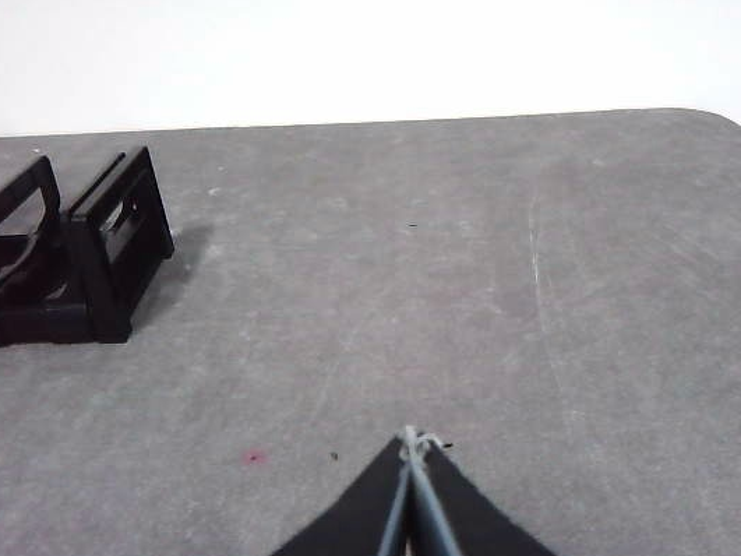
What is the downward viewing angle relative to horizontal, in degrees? 29
